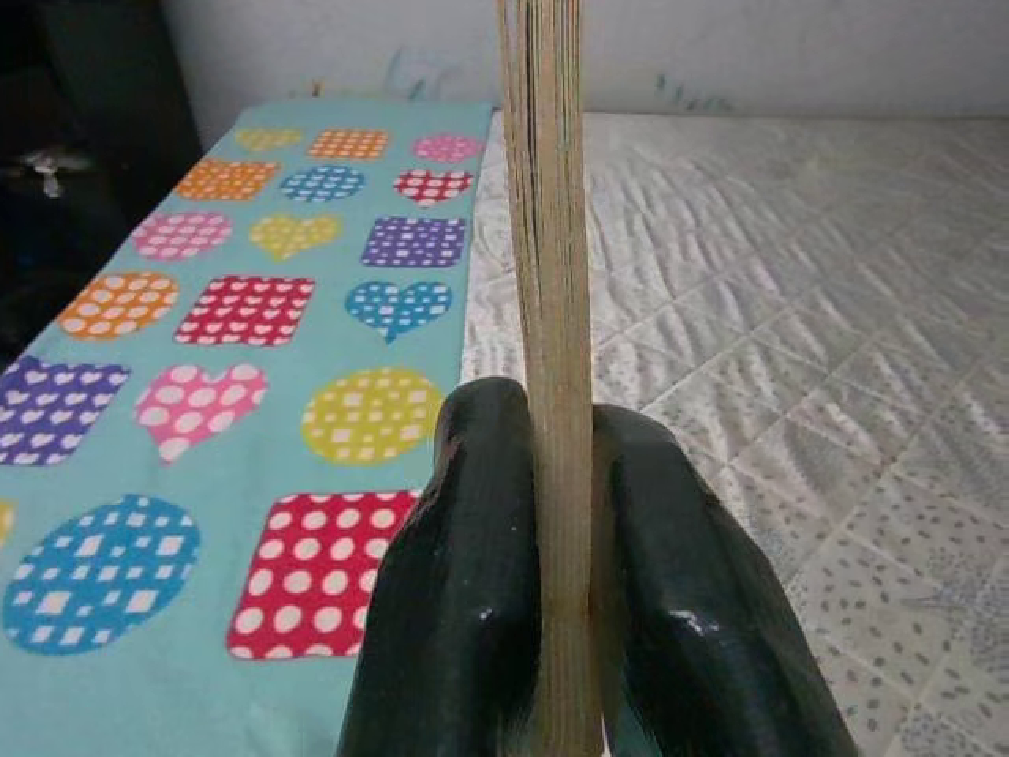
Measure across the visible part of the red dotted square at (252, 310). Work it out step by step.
Actual size ≈ 13.1 cm
Edges: (192, 309), (302, 312)
Apparent size = √((302 - 192)² + (312 - 309)²) = 110 px
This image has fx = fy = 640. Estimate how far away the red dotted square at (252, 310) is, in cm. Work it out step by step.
Depth = focal length · actual size / apparent size = 640 · 13.1 / 110 = 76.2 cm
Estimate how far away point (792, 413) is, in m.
0.629
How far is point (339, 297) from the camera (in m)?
0.784
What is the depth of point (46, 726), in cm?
40.5
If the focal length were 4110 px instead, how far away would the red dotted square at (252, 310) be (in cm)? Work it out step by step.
Depth = focal length · actual size / apparent size = 4110 · 13.1 / 110 = 489.5 cm
